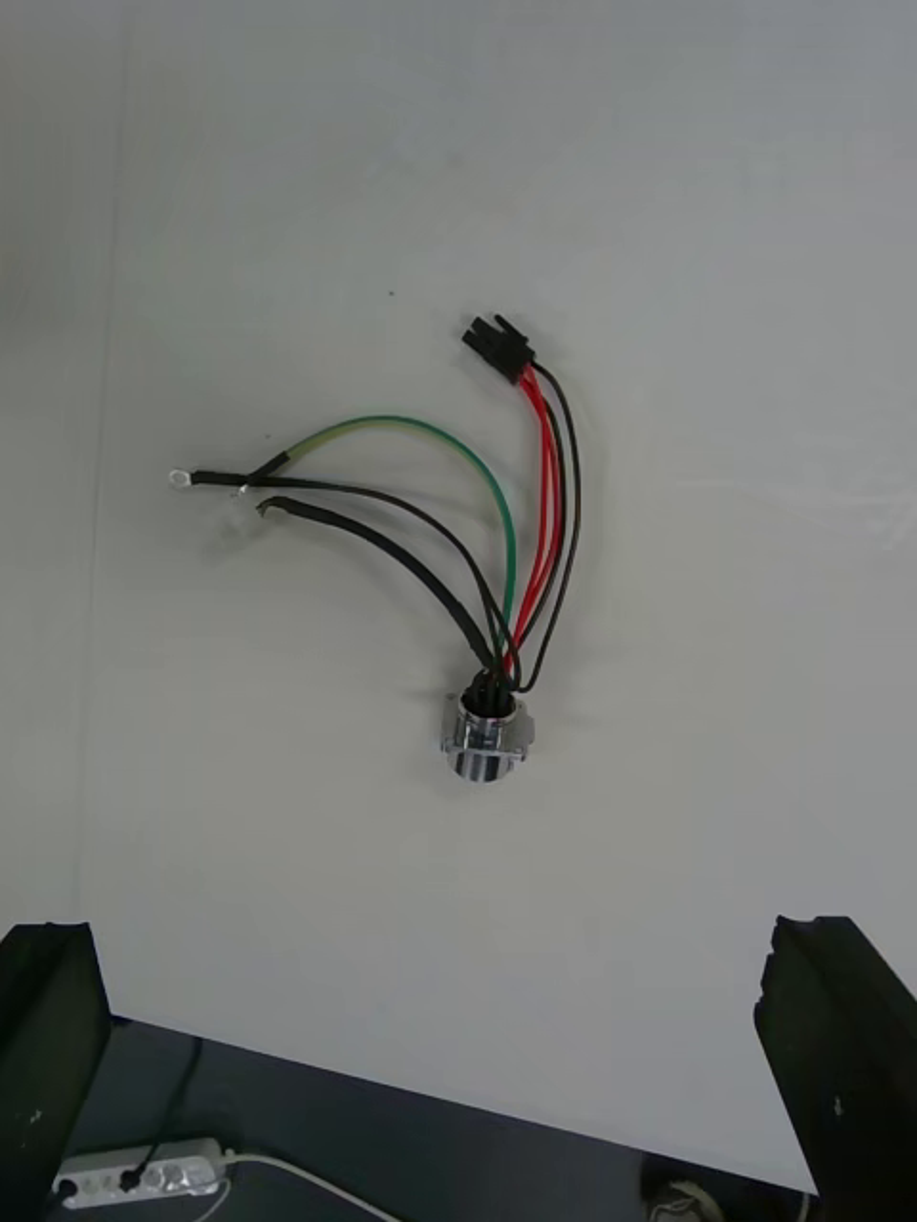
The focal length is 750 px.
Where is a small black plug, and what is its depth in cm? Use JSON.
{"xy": [505, 350], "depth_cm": 26.8}
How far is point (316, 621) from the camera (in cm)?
29.9
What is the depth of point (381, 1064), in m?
0.325
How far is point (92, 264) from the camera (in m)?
0.290
